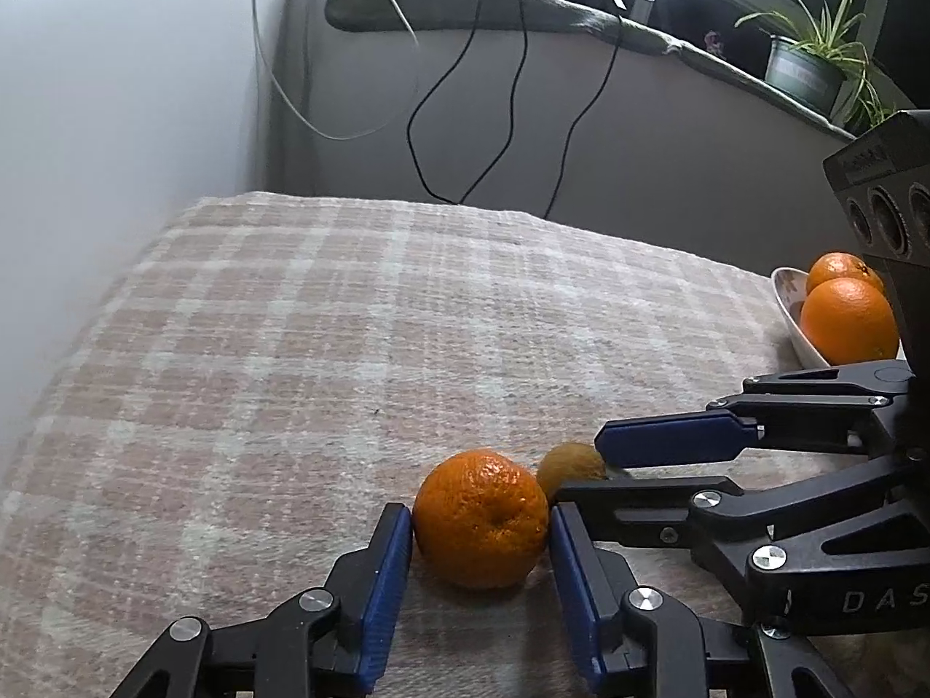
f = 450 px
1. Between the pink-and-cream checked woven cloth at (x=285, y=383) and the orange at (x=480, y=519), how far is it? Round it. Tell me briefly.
About 10 centimeters apart.
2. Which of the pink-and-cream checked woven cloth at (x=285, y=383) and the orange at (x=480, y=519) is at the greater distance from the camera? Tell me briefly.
The pink-and-cream checked woven cloth is the farther one.
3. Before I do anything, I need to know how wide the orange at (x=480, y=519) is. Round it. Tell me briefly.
Just about 4 centimeters.
